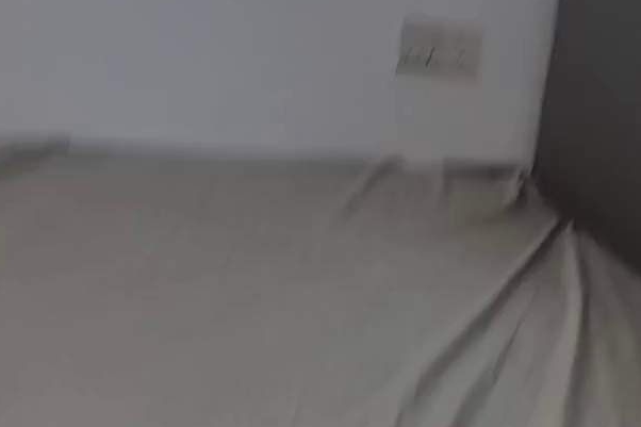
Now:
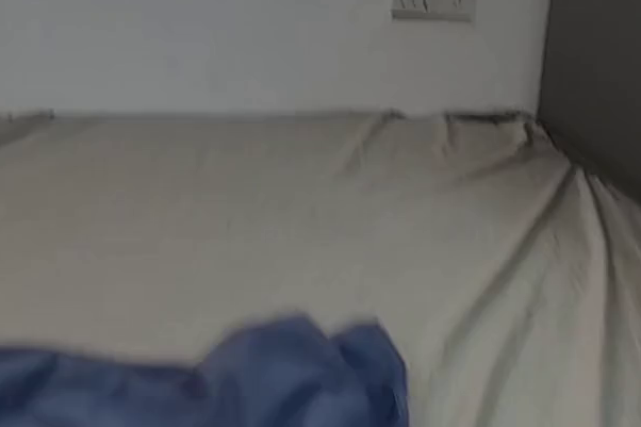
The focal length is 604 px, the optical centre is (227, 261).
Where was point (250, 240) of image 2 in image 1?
[244, 277]
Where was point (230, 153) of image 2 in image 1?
[233, 193]
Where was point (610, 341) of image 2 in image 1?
[577, 391]
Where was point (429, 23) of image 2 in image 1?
[433, 76]
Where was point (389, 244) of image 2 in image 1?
[375, 289]
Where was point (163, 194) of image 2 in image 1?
[166, 228]
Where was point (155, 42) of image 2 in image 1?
[169, 80]
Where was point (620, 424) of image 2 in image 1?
out of view
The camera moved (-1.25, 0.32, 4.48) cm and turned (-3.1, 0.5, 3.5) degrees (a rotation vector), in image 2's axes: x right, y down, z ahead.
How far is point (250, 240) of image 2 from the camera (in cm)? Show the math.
In image 1: (244, 277)
Lens distortion: small
With the camera's turn undone = (244, 277) rotated by (3.1, -0.5, -3.5) degrees = (239, 243)
Shift in x = 239 - 250 = -11 px
Pixels from centre = 239 - 227 = 12 px
Depth = (focal length × move right - pixels from centre × move ahead) / shift = (604 × (-1.25) - 12 × 4.48) / (-11) = (-755 - 53.76) / (-11) = -808.76 / (-11) = 73.5 cm
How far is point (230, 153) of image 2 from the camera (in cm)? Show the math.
In image 1: (233, 193)
Lens distortion: small
With the camera's turn undone = (233, 193) rotated by (3.1, -0.5, -3.5) degrees = (223, 160)
Shift in x = 223 - 230 = -7 px, too small to triangulate
Depth by eye ≈ 99.5 cm
